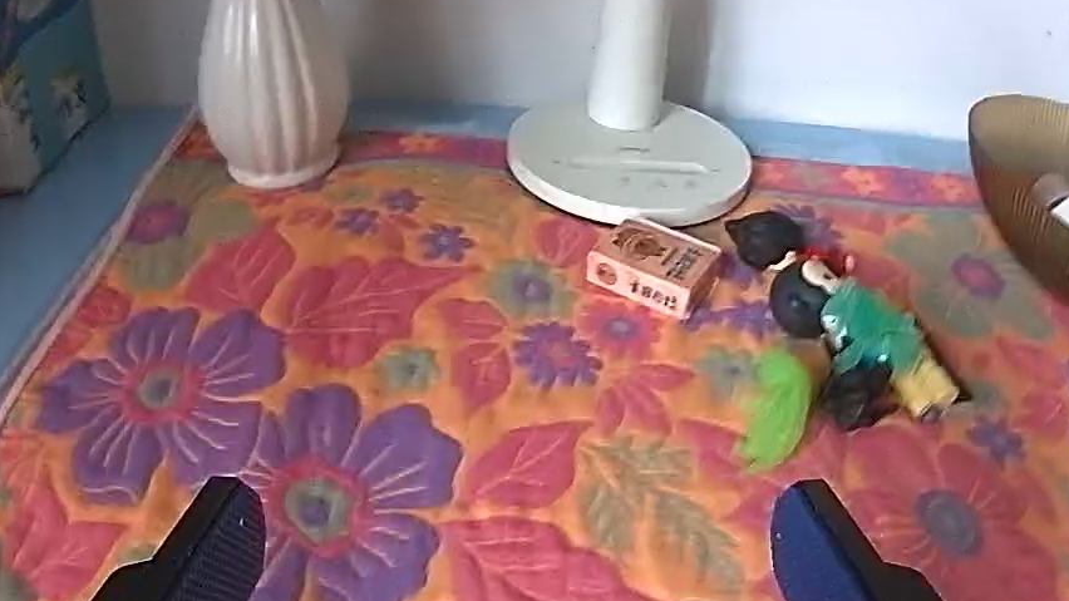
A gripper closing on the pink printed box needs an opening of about 6.1 cm.
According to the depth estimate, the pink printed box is 36.9 cm from the camera.
